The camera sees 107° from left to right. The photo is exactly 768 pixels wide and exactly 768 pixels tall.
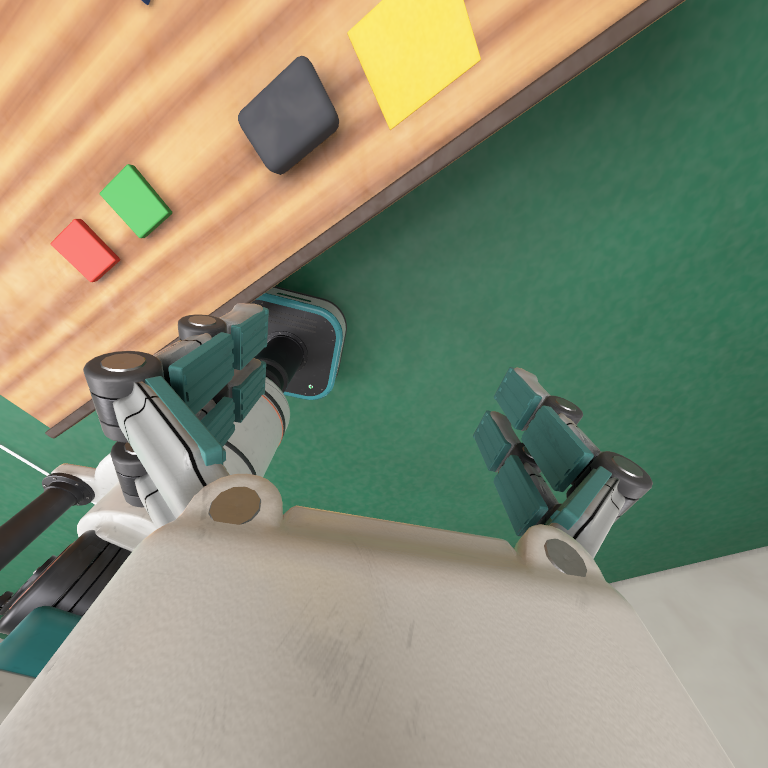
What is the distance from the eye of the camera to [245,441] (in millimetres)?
639

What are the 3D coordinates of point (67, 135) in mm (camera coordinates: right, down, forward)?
(-504, -396, 452)

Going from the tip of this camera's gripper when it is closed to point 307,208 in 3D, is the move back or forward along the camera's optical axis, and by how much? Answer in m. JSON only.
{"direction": "forward", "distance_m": 0.349}

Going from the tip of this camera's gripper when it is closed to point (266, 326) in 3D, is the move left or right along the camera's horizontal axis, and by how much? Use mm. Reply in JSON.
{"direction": "left", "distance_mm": 54}

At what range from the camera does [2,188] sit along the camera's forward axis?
0.488m

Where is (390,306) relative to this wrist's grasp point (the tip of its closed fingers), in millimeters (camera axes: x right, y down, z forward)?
(31, -364, 1192)

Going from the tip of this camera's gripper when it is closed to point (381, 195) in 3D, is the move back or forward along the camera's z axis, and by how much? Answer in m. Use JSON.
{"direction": "forward", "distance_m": 0.324}

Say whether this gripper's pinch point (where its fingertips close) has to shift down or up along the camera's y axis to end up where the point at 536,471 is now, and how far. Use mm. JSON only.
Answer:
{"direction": "down", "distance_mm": 41}

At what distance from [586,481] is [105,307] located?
32.91 inches

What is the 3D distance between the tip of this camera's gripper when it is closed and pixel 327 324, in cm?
108.8

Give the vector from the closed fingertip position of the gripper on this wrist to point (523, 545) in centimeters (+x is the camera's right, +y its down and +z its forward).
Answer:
(2.8, 3.4, -9.2)

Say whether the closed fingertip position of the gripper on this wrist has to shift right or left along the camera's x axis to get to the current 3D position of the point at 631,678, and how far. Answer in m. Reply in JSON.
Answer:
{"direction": "right", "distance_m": 0.034}

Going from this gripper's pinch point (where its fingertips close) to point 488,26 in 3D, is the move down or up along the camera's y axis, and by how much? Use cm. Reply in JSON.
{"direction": "up", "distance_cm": 48.9}

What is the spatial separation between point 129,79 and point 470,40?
49.8 centimetres

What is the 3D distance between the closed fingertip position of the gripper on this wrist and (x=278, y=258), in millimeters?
498

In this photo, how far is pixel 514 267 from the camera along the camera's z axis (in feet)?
4.101

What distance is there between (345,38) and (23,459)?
2.899 meters

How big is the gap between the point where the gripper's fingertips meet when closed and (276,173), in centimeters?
48.6

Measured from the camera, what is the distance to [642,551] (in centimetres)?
232.7

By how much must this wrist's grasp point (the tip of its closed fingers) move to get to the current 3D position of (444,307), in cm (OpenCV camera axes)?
(28.6, -36.0, 119.2)
